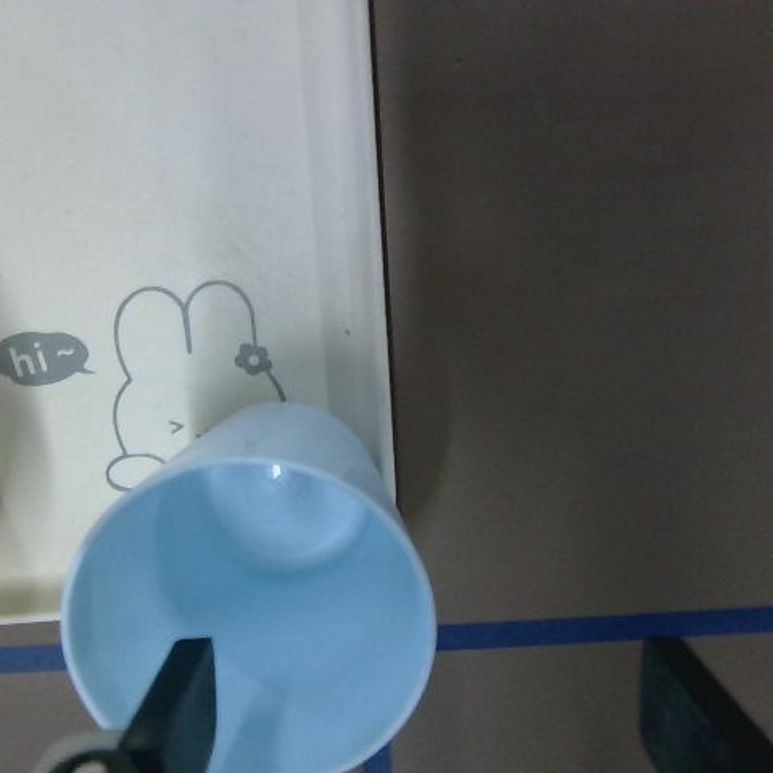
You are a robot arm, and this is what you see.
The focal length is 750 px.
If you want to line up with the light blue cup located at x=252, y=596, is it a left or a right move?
Left.
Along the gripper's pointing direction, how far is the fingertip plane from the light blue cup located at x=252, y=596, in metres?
0.058 metres.
